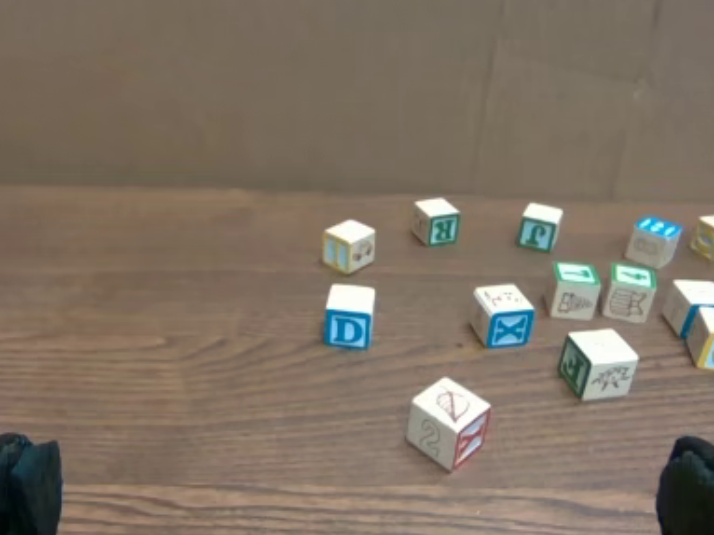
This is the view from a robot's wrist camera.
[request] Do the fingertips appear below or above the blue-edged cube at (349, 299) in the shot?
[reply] Below.
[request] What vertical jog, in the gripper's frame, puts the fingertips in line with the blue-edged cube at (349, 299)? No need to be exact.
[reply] Down 5 inches.
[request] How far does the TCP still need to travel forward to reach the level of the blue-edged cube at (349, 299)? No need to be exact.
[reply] About 11 inches.
